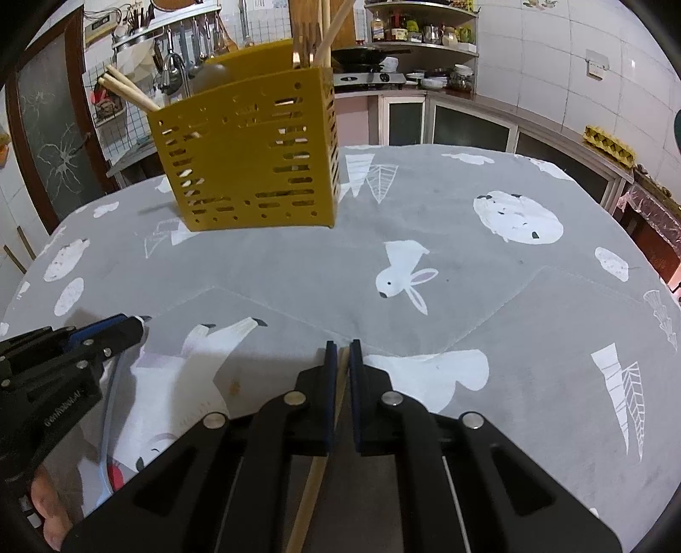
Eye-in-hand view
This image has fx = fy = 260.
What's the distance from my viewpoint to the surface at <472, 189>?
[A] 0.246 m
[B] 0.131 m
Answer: A
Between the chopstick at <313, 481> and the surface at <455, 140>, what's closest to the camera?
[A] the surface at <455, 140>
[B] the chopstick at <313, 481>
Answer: B
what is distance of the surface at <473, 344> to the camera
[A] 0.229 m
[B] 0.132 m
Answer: B
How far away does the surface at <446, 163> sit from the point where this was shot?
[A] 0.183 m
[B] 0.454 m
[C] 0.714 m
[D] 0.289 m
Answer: D
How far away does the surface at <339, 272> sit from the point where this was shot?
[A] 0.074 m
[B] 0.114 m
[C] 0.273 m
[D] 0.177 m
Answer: D
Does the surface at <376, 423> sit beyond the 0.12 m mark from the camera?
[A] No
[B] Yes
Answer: A
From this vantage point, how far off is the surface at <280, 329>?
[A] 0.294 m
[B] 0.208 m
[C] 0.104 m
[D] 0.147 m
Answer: D
